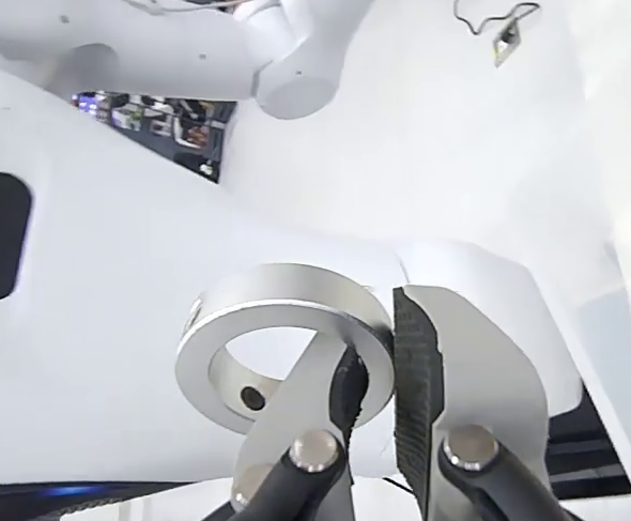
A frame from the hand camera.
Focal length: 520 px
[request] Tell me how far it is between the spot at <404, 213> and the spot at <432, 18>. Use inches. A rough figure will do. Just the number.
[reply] 32
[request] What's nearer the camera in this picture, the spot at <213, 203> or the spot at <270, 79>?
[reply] spot at <213, 203>
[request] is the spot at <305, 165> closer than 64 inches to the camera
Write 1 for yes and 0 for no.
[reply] 0
